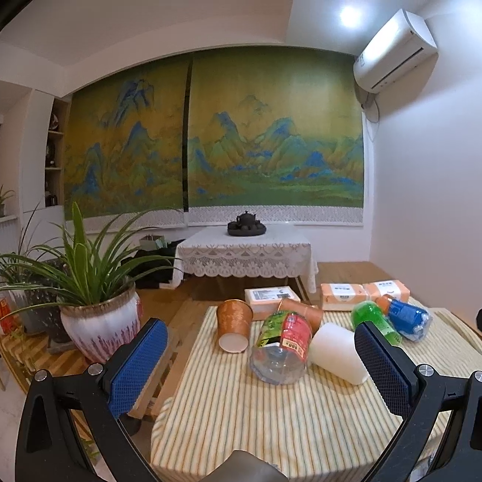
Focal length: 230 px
Q1. Is the orange paper cup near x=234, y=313 less broad than 5.6 in? Yes or no?
A1. Yes

Q2. Taking the striped cloth near x=320, y=427 as the fixed target, in which direction, right or left, must the potted plant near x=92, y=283 travel within the frame?
A2. Right

Q3. The orange paper cup doesn't move, so does the striped cloth near x=320, y=427 have to travel farther from the camera or closer to the camera to get to it?
A3. Farther

Q4. To reach the orange paper cup, does the potted plant need to go left or right, judging by the image?
A4. Right

